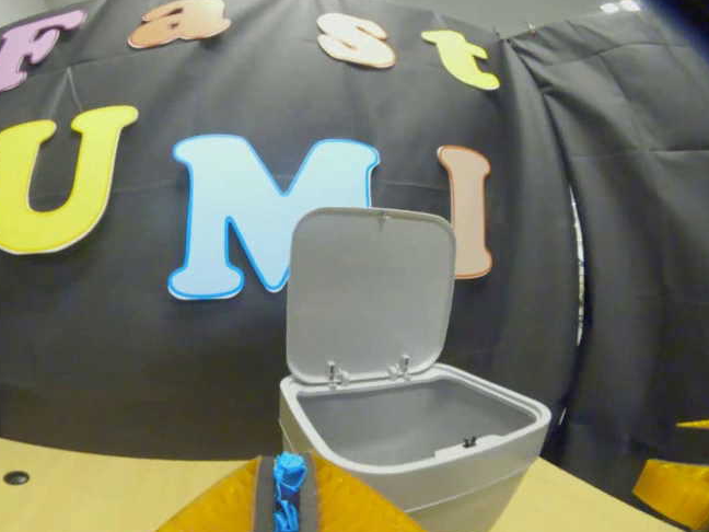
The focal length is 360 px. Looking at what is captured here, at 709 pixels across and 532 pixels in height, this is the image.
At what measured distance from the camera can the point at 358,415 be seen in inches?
15.67

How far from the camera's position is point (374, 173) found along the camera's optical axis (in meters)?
0.73

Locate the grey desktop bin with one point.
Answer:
[418, 458]

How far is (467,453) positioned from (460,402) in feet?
0.65

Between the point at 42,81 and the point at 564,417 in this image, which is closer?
the point at 42,81

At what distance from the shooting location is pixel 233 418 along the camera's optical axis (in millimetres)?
595

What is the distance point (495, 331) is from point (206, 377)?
689 millimetres

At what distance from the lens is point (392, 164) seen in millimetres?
747

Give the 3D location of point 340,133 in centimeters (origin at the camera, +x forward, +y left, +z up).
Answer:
(71.0, 1.6, 32.6)

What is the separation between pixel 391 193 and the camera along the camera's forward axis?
29.14 inches

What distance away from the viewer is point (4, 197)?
42.7 centimetres

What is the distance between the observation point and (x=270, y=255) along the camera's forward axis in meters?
0.62

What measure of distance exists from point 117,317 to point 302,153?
51.4 cm

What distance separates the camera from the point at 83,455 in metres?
0.45

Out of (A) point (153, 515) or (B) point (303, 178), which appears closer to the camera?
(A) point (153, 515)

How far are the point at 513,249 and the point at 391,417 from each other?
64.3 centimetres

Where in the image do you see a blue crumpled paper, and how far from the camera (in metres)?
(288, 512), 0.083 metres

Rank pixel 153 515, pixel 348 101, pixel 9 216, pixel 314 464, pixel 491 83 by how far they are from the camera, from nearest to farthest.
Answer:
pixel 314 464, pixel 153 515, pixel 9 216, pixel 348 101, pixel 491 83

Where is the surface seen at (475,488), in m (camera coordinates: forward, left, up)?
(0.213, -0.109, -0.190)
